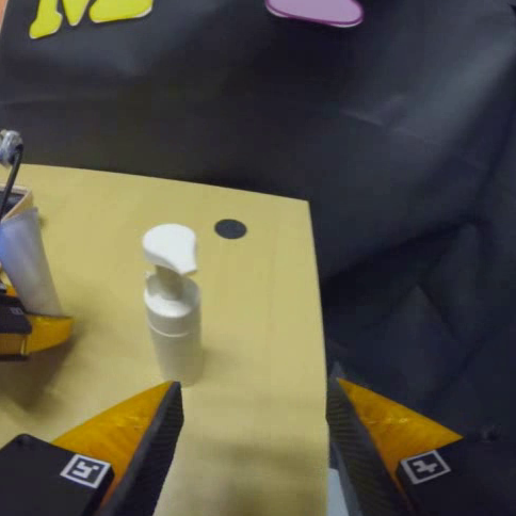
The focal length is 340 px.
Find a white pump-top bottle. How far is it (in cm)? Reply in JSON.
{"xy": [171, 241], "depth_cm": 23.5}
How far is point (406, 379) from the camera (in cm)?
80.5
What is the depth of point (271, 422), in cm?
30.5
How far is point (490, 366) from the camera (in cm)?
53.9
